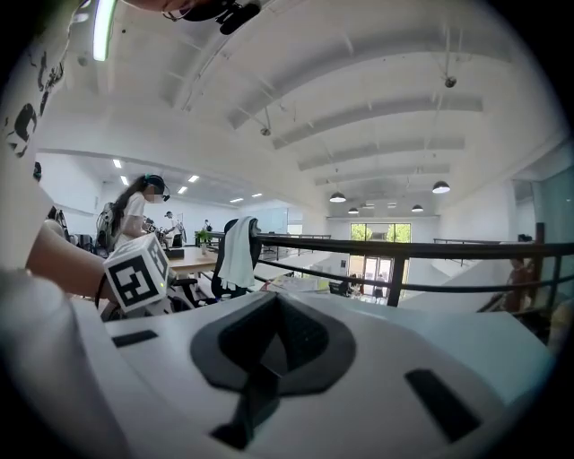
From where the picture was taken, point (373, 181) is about 504.9 cm away.
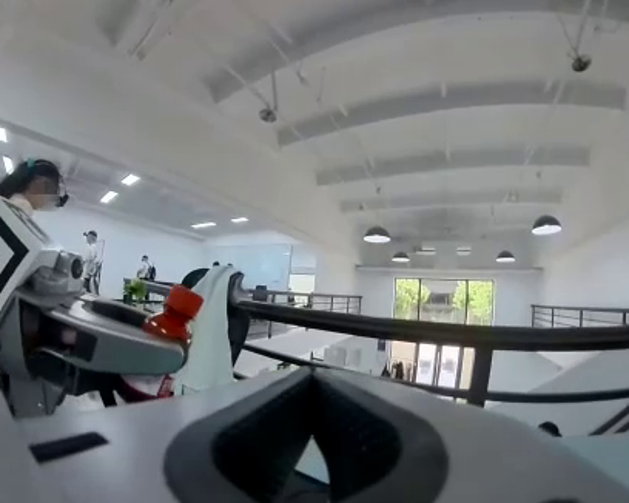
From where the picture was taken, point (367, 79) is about 273.4 cm away.
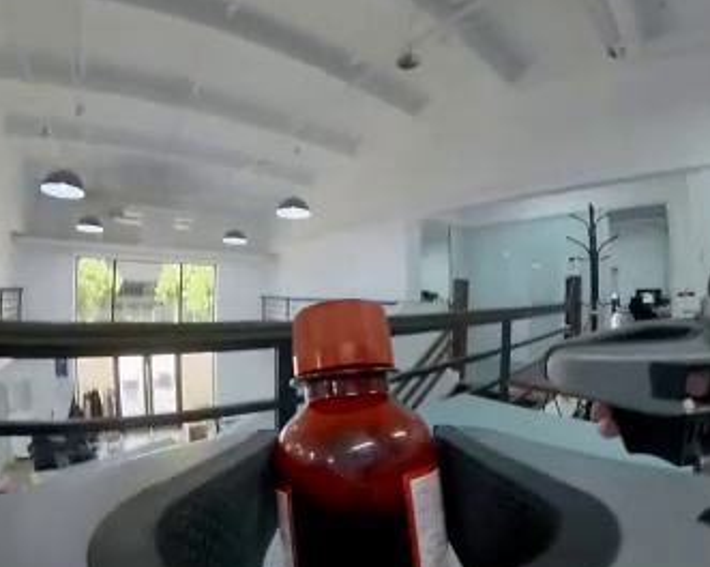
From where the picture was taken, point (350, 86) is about 380.8 cm away.
